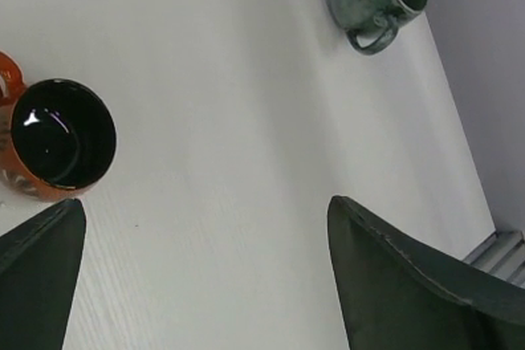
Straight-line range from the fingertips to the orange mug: 24.6 cm.
